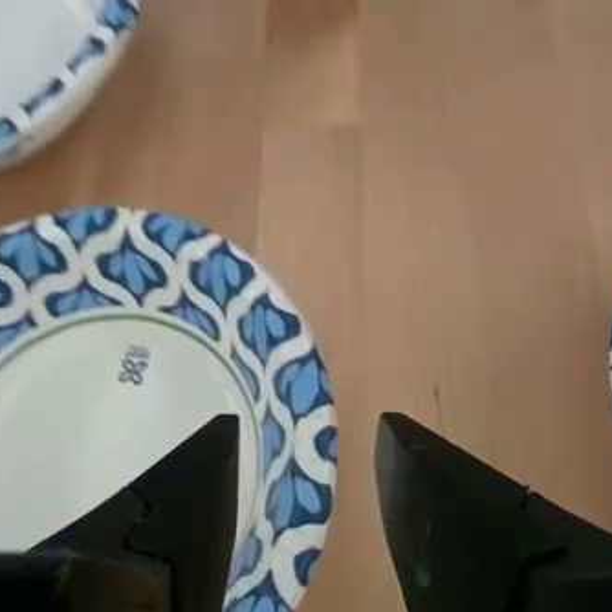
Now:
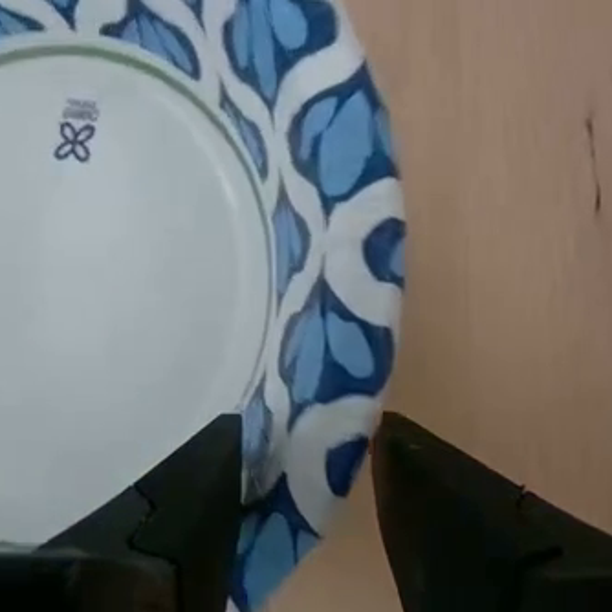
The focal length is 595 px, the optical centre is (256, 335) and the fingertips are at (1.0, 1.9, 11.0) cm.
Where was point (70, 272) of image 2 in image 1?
[116, 448]
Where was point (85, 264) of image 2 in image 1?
[127, 444]
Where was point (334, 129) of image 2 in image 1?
[299, 379]
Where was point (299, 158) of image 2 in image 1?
[279, 392]
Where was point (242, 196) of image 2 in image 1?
[241, 409]
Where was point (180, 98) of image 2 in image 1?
[204, 349]
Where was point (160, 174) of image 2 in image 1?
[184, 391]
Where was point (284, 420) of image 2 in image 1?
[270, 541]
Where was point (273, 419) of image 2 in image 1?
[263, 544]
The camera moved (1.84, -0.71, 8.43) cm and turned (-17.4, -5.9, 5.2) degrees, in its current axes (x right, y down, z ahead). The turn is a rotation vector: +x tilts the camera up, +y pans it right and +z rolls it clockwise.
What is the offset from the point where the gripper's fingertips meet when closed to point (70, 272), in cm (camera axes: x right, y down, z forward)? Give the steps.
In image 1: (116, 448)
Lens distortion: small
Corrected for the turn = (116, 448) rotated by (17.4, 5.9, -5.2) degrees = (183, 274)
Parallax in x = 183 - 70 = 113 px
Pixels from centre = 183 - 256 = -73 px
Depth = (focal length * move right - pixels from centre * move ahead) / parallax = (595 * 1.84 - (-73) * 8.43) / 113 = (1094.8 - (-615.39)) / 113 = 1710.19 / 113 = 15.1 cm
Right of the camera = (x - centre x) * depth / focal length = (70 - 256) * 15.1 / 595 = -4.7 cm
Down from the camera = (y - centre y) * depth / focal length = (272 - 335) * 15.1 / 595 = -1.6 cm
Offset = (right, down, depth) - fingertips = (-4.7, -1.6, 15.1) - (1.0, 1.9, 11.0) = (-5.7, -3.5, 4.1) cm
If I closed now, would that point be between the fingertips? no
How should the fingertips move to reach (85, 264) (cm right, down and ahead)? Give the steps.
In image 1: (127, 444)
Lens distortion: small
Corrected for the turn = (127, 444) rotated by (17.4, 5.9, -5.2) degrees = (193, 270)
Parallax in x = 193 - 85 = 108 px
Pixels from centre = 193 - 256 = -63 px
Depth = (focal length * move right - pixels from centre * move ahead) / parallax = (595 * 1.84 - (-63) * 8.43) / 108 = (1094.8 - (-531.09)) / 108 = 1625.89 / 108 = 15.1 cm
Right of the camera = (x - centre x) * depth / focal length = (85 - 256) * 15.1 / 595 = -4.3 cm
Down from the camera = (y - centre y) * depth / focal length = (264 - 335) * 15.1 / 595 = -1.8 cm
Offset = (right, down, depth) - fingertips = (-4.3, -1.8, 15.1) - (1.0, 1.9, 11.0) = (-5.3, -3.7, 4.1) cm
If I closed now, would that point be between the fingertips? no
